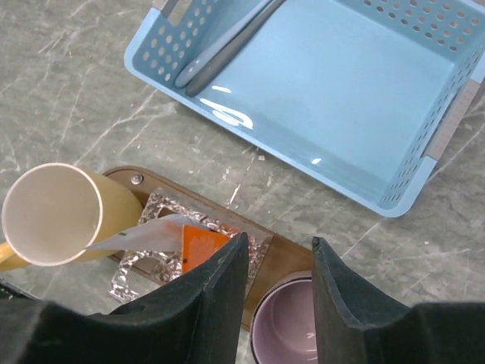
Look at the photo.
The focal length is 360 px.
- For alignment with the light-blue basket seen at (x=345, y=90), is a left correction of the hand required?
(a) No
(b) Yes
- a
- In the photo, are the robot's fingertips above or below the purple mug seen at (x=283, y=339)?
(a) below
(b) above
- b
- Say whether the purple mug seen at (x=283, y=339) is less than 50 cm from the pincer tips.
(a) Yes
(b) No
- a
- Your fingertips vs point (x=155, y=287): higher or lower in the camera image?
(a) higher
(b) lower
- a
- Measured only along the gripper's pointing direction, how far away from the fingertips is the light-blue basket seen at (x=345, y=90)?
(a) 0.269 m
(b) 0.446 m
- a
